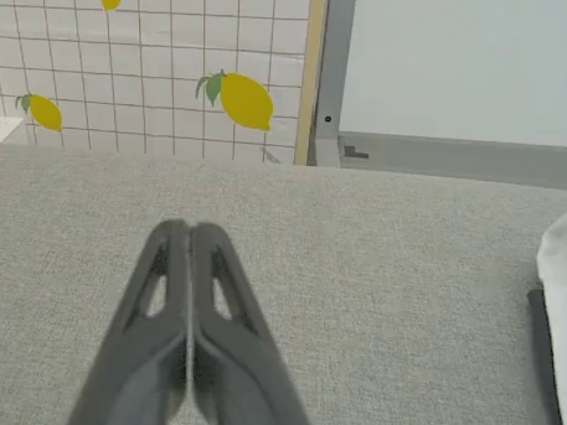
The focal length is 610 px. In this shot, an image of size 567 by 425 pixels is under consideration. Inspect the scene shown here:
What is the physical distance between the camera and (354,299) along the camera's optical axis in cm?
32.7

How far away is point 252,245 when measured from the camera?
353 millimetres

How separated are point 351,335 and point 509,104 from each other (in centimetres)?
84.2

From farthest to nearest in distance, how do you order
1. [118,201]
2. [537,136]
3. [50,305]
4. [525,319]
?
[537,136]
[118,201]
[525,319]
[50,305]

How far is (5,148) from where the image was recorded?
0.421 m

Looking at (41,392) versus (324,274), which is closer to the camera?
(41,392)

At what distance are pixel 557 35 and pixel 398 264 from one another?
77.4cm

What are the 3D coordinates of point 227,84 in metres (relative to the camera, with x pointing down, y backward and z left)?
(-0.183, -0.874, 0.080)

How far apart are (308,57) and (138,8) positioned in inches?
9.61

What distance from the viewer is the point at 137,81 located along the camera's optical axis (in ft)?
2.887

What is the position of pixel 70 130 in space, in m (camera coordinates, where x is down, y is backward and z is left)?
(-0.129, -0.929, 0.337)

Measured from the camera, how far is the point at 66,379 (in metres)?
0.260

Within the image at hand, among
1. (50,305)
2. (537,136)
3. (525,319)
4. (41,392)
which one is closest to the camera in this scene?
(41,392)

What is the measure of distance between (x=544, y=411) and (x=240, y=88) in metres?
0.667

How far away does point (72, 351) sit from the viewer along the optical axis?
27.2 centimetres

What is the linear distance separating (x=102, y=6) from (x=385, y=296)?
66.3 centimetres

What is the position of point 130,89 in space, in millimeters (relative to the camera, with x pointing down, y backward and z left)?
(-183, -887, 227)

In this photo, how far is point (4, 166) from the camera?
0.399 meters

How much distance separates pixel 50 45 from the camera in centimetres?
85.5

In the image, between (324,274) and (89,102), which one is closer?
(324,274)

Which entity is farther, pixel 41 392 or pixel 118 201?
pixel 118 201

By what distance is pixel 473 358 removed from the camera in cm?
30.8

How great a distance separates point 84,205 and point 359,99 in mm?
753
